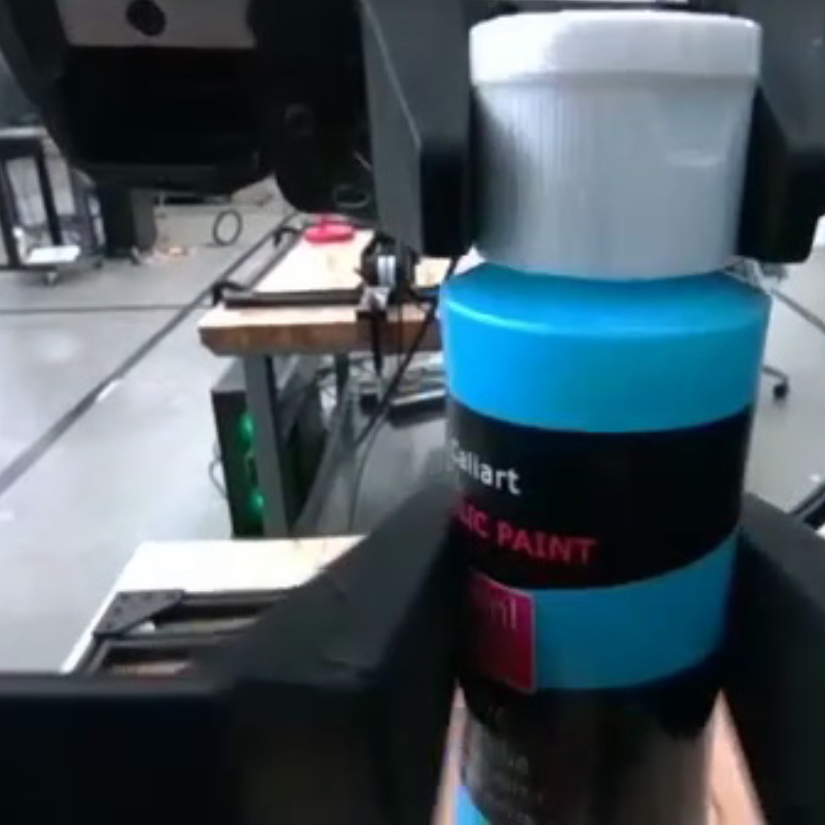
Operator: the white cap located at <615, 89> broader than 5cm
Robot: No.
